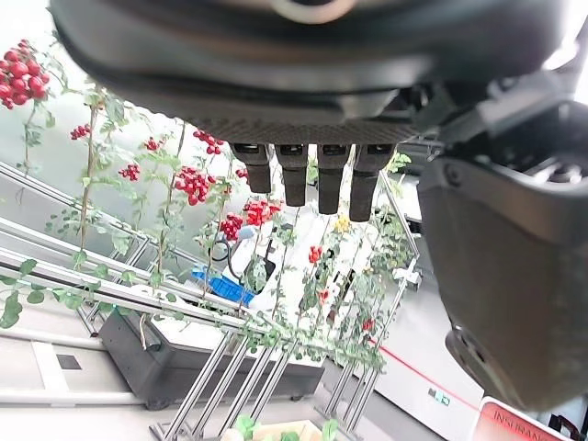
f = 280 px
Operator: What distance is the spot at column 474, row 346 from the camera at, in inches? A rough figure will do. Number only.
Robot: 3
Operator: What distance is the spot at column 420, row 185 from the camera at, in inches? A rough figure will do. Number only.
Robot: 3
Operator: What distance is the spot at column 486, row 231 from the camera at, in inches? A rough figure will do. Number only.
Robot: 3
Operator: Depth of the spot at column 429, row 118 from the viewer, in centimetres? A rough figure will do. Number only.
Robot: 6
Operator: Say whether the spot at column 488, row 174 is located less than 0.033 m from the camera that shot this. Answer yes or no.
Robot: No.
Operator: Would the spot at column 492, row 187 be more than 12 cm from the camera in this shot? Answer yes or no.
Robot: No.
